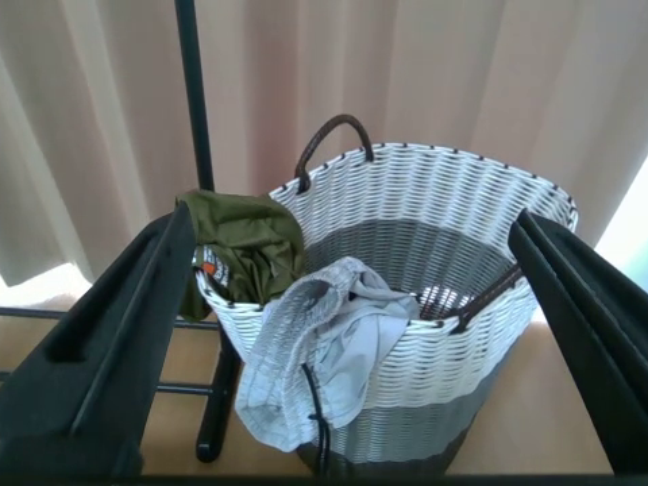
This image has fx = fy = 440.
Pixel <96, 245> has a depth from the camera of 91.4 centimetres.
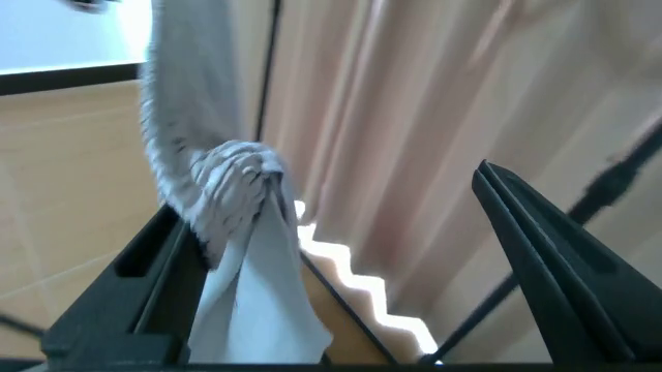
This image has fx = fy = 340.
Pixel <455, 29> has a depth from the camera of 63.6 centimetres.
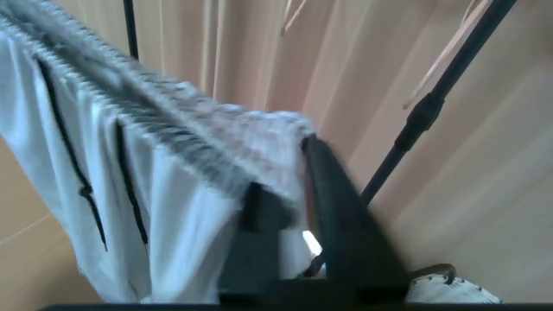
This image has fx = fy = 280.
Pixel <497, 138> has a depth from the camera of 57.3 centimetres.
